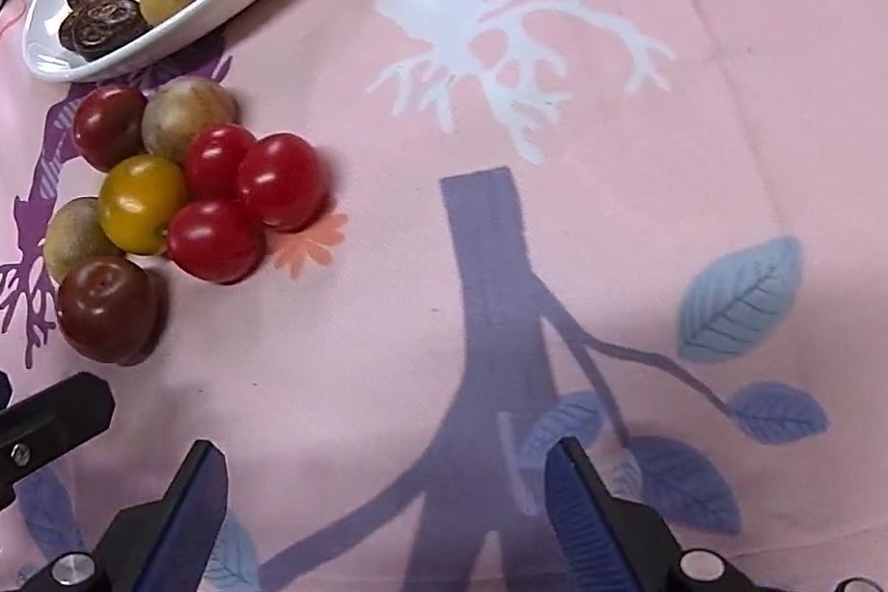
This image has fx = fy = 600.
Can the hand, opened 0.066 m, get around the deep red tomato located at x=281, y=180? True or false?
True.
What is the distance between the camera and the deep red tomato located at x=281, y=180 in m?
0.190
